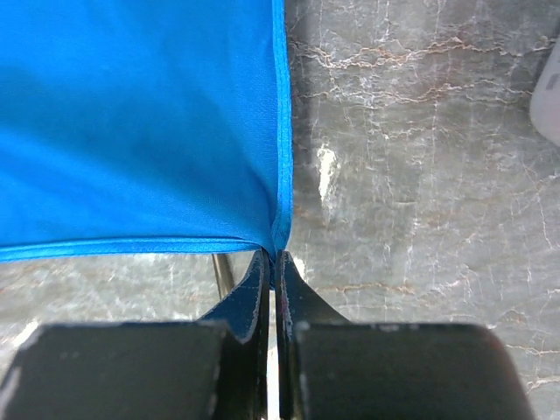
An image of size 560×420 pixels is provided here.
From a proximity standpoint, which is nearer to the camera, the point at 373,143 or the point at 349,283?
the point at 373,143

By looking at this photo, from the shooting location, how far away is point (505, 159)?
16.7 cm

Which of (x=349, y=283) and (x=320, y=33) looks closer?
(x=320, y=33)

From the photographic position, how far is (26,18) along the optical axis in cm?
14.8

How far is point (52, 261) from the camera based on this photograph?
187mm

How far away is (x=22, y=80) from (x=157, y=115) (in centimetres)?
6.3

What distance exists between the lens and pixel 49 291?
19.2cm

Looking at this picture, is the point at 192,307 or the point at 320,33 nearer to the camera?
the point at 320,33

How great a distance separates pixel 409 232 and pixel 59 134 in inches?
7.08

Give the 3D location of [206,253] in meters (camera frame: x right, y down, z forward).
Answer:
(-0.037, 0.022, 0.176)

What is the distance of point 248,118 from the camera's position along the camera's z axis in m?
0.159

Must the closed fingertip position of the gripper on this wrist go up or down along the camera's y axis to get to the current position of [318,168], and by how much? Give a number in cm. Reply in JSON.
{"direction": "up", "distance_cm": 4.2}

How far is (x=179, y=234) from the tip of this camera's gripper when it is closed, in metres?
0.054

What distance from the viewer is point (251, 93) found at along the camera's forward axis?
0.156 metres

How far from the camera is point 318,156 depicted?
0.167 metres

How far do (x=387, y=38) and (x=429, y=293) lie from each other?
0.134m

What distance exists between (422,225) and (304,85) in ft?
0.306

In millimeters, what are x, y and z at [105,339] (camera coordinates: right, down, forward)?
(-17, 13, 33)

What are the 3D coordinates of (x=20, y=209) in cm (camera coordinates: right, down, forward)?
(-13.0, -0.1, 17.1)

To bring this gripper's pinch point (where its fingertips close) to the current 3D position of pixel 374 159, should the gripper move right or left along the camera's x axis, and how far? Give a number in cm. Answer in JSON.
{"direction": "right", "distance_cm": 4.9}

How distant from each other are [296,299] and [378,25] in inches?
4.99

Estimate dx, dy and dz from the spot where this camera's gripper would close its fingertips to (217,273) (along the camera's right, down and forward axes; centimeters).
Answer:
(-3.1, 1.3, 3.6)

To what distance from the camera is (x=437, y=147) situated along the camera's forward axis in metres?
0.166

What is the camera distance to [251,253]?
184mm

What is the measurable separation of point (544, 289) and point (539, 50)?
12.5 centimetres
